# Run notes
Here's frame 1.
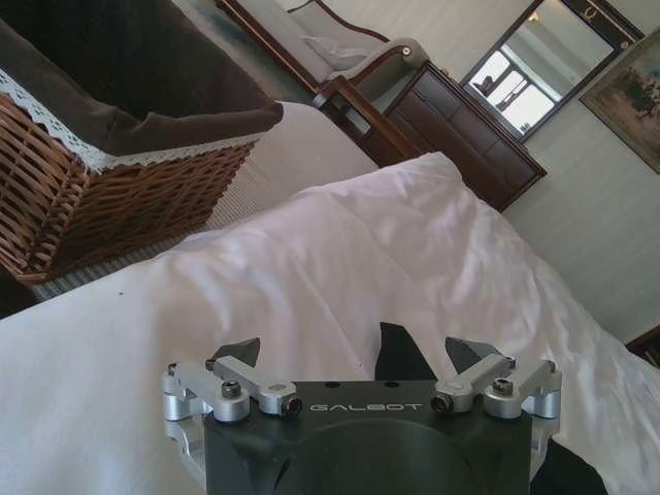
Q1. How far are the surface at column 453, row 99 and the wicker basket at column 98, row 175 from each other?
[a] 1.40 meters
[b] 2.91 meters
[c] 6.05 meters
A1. b

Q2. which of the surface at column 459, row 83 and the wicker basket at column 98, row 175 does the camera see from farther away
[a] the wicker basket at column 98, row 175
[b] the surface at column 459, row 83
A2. b

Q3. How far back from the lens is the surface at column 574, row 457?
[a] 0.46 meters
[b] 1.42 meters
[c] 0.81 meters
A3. a

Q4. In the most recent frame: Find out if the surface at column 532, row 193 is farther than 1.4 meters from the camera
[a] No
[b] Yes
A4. b

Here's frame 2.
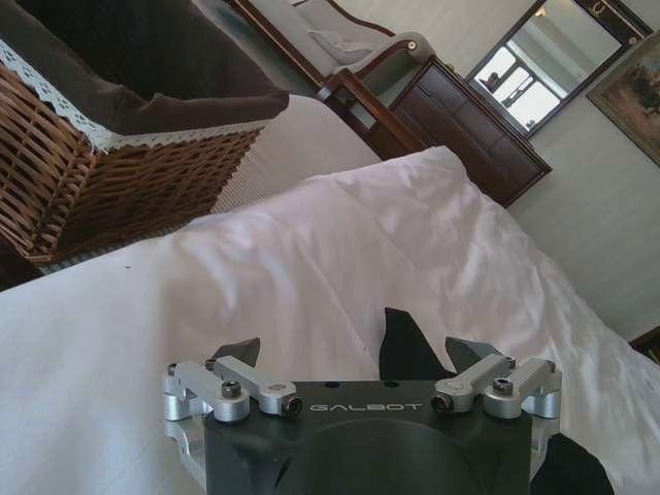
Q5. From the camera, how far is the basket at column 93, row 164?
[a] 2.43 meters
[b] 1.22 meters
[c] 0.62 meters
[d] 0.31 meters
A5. d

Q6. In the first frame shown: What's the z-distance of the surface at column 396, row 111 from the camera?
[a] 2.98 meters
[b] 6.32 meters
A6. a

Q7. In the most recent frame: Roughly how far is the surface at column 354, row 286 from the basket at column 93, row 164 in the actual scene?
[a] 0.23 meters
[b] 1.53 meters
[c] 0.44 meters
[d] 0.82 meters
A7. a

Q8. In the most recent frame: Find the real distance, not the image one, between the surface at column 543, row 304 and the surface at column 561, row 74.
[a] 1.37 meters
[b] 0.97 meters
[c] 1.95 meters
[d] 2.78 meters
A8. d

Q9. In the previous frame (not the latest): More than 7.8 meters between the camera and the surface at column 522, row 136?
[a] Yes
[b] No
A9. b

